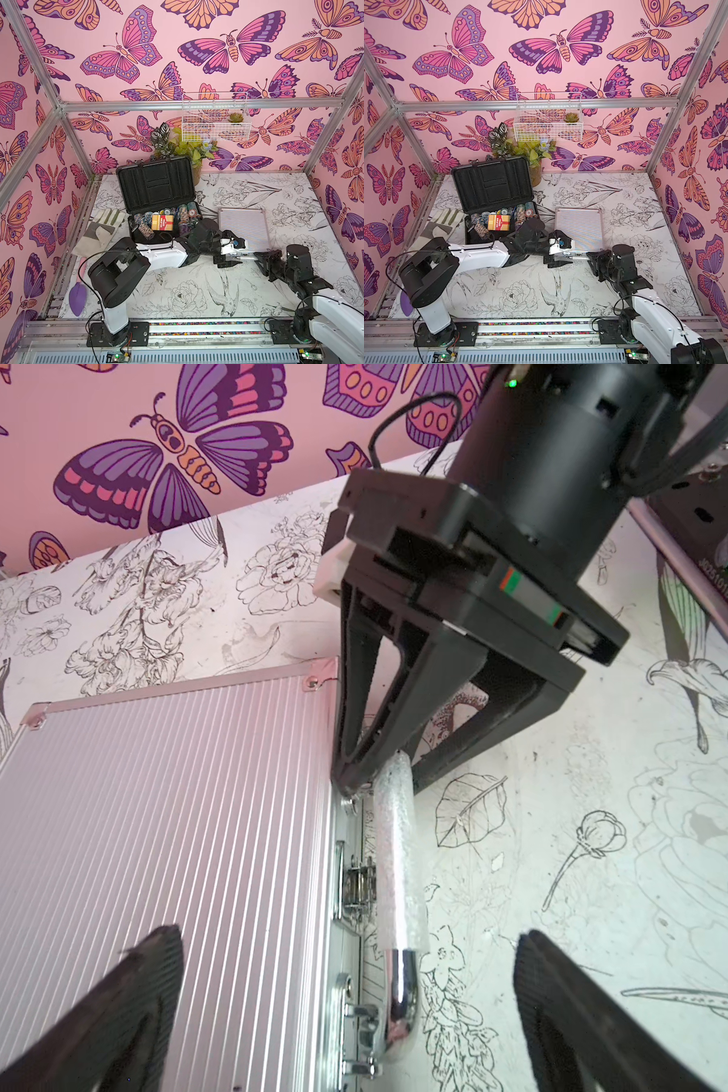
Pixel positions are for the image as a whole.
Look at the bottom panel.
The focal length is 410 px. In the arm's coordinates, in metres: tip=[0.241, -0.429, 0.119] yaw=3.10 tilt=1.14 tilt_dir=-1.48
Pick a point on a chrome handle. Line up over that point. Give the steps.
Chrome handle: at (397, 856)
Where the gripper would land: (389, 978)
Gap right in the image ≈ 0.004 m
Gap up in the image ≈ 0.037 m
Image right, in the arm's axes = (cos(yaw), sin(yaw)) = (cos(3.10), sin(3.10)) = (-0.999, 0.042)
Image up, in the arm's axes = (-sin(yaw), cos(yaw)) = (-0.042, -0.999)
Move = gap right * image right + gap up * image up = 0.004 * (-0.999, 0.042) + 0.037 * (-0.042, -0.999) = (-0.006, -0.037) m
New position = tip + move = (0.241, -0.429) + (-0.006, -0.037) = (0.235, -0.466) m
Distance to move = sqrt((-0.006)^2 + (-0.037)^2) = 0.037 m
Lined up before the move (within 0.02 m)? 0.037 >= 0.02, so no
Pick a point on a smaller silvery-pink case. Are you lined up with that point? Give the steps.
Smaller silvery-pink case: at (139, 844)
Where the gripper would land: (389, 978)
Gap right in the image ≈ -0.108 m
Gap up in the image ≈ 0.051 m
Image right, in the arm's axes = (cos(yaw), sin(yaw)) = (cos(3.10), sin(3.10)) = (-0.999, 0.042)
Image up, in the arm's axes = (-sin(yaw), cos(yaw)) = (-0.042, -0.999)
Move = gap right * image right + gap up * image up = -0.108 * (-0.999, 0.042) + 0.051 * (-0.042, -0.999) = (0.106, -0.055) m
New position = tip + move = (0.241, -0.429) + (0.106, -0.055) = (0.347, -0.484) m
Distance to move = sqrt(0.106^2 + (-0.055)^2) = 0.119 m
Lined up (within 0.02 m)? 0.119 >= 0.02, so no
